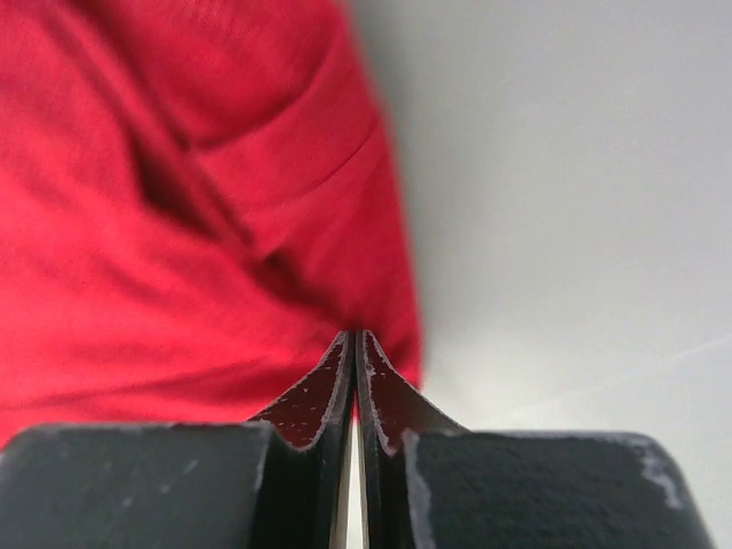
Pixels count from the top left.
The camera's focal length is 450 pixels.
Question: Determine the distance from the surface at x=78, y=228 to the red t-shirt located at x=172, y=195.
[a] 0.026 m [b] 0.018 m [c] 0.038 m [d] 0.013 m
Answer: c

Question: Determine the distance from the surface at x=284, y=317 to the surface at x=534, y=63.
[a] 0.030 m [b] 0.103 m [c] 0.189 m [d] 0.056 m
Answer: b

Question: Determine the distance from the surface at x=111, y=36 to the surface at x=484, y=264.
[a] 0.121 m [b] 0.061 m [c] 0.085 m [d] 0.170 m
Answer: a

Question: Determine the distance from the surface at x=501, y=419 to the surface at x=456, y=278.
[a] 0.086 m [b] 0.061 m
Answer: b

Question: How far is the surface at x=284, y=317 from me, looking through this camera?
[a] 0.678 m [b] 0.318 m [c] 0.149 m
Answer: c

